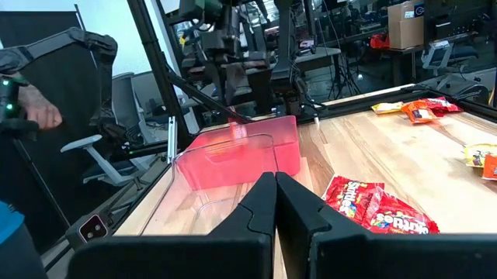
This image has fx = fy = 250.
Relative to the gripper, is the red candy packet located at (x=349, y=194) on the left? nope
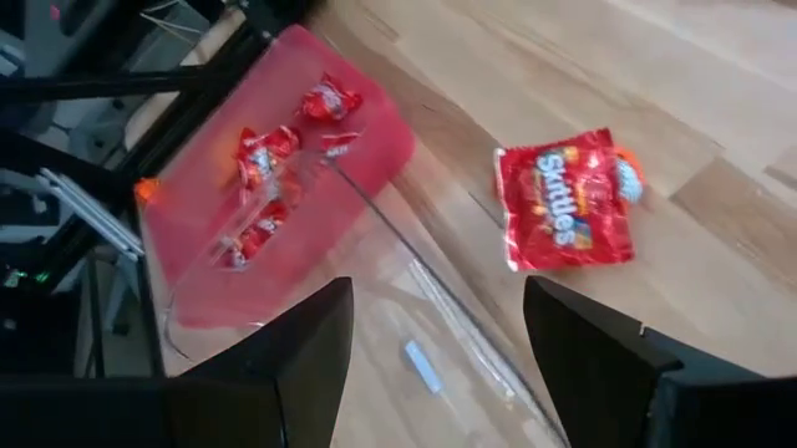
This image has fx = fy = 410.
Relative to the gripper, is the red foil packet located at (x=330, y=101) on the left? yep
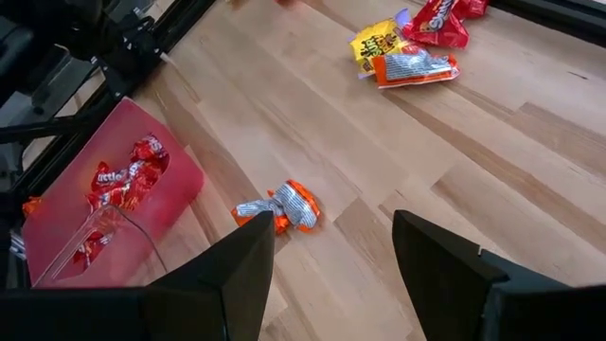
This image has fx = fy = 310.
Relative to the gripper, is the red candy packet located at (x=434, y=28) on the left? nope
